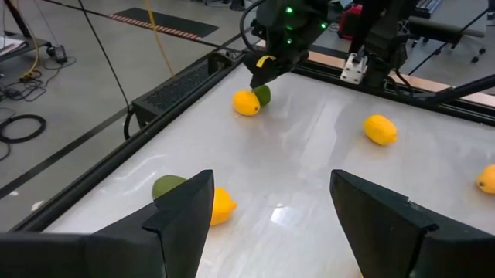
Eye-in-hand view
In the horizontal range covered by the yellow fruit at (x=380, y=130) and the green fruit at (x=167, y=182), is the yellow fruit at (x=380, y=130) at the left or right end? Right
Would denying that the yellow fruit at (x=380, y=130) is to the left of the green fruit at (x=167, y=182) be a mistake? No
